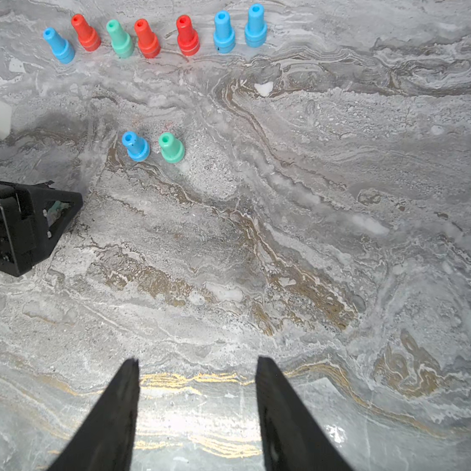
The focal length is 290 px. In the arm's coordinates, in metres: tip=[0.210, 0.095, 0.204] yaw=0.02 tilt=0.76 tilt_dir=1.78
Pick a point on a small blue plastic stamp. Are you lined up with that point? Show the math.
Small blue plastic stamp: at (137, 146)
Going straight down, the gripper lands at: (236, 327)
Gap right in the picture ≈ -0.103 m
Gap up in the picture ≈ 0.176 m
Picture right, in the arm's axes = (cos(yaw), sin(yaw)) = (cos(0.02), sin(0.02)) = (1.000, 0.020)
Picture up, in the arm's axes = (-sin(yaw), cos(yaw)) = (-0.020, 1.000)
Move = gap right · picture right + gap up · picture up = -0.103 · (1.000, 0.020) + 0.176 · (-0.020, 1.000) = (-0.107, 0.174) m
Goal = tip + move = (0.210, 0.095) + (-0.107, 0.174) = (0.103, 0.269) m
Distance to move = √((-0.107)² + 0.174²) = 0.204 m
Lined up (within 0.02 m)? 0.204 ≥ 0.02, so no
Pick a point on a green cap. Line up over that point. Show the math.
Green cap: at (171, 146)
Going straight down, the gripper lands at: (236, 327)
Gap right in the picture ≈ -0.063 m
Gap up in the picture ≈ 0.170 m
Picture right, in the arm's axes = (cos(yaw), sin(yaw)) = (cos(0.02), sin(0.02)) = (1.000, 0.020)
Picture up, in the arm's axes = (-sin(yaw), cos(yaw)) = (-0.020, 1.000)
Move = gap right · picture right + gap up · picture up = -0.063 · (1.000, 0.020) + 0.170 · (-0.020, 1.000) = (-0.066, 0.169) m
Goal = tip + move = (0.210, 0.095) + (-0.066, 0.169) = (0.144, 0.264) m
Distance to move = √((-0.066)² + 0.169²) = 0.181 m
Lined up to begin with (within 0.02 m)? 0.181 ≥ 0.02, so no
